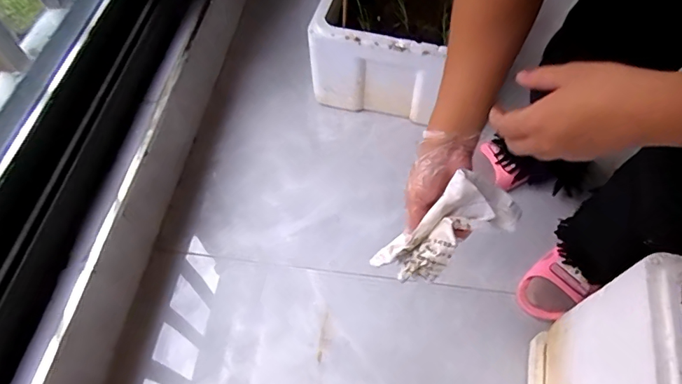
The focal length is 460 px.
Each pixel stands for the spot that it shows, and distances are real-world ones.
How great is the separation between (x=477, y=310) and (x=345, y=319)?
20.4 cm

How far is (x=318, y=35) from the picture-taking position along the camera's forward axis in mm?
774

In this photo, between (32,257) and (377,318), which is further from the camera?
(377,318)

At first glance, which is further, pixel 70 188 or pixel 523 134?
pixel 70 188

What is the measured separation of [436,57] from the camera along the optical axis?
2.433 feet

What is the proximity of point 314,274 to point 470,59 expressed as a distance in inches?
16.82

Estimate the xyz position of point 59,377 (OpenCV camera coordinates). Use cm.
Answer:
(-34.0, 22.4, 55.3)

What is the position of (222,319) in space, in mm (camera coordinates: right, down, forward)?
(-183, 196, 705)

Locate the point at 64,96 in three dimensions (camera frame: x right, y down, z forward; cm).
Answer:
(-38.7, -13.4, 63.9)

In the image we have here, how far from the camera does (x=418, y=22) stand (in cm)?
85.0

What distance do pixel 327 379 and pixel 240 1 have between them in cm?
83.0

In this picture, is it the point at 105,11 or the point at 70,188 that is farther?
the point at 105,11

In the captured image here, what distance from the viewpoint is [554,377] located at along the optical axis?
1.885 ft

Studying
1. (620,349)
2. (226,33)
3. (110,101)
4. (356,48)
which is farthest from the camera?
(226,33)

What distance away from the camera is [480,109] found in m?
0.47

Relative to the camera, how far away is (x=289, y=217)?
30.62 inches

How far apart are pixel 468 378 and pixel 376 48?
0.53m

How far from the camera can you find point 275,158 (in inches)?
33.69

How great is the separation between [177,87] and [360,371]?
1.799 feet

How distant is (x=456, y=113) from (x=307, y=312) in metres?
0.39

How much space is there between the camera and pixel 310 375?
65.6cm

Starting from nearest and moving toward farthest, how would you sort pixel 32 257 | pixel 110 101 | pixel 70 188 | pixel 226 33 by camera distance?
pixel 32 257 < pixel 70 188 < pixel 110 101 < pixel 226 33

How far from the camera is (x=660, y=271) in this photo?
0.41 m
